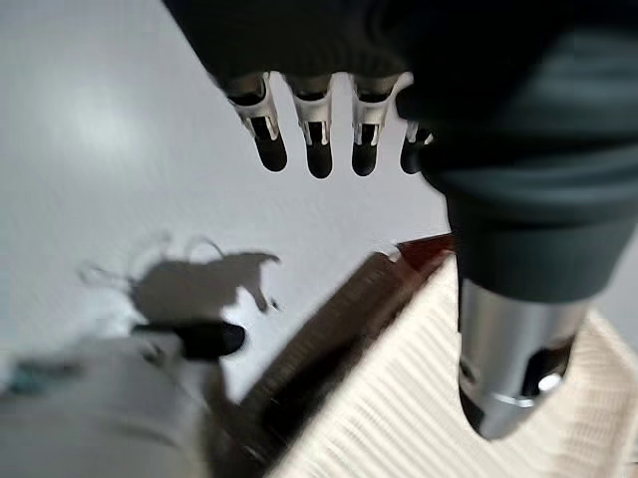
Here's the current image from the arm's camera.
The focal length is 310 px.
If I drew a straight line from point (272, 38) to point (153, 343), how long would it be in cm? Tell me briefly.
Estimated: 51.5 cm.
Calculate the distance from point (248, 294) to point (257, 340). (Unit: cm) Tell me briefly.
Roughly 8.5 cm in a straight line.
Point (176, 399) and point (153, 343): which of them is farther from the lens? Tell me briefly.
Point (153, 343) is more distant.
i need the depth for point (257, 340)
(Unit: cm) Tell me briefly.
Looks like 56.7 cm.
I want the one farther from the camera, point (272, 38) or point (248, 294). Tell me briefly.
Point (248, 294) lies farther out.
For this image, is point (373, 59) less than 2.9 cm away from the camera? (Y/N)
N
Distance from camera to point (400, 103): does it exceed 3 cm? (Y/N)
Y
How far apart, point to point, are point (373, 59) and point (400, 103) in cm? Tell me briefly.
It comes to 1.4 cm.
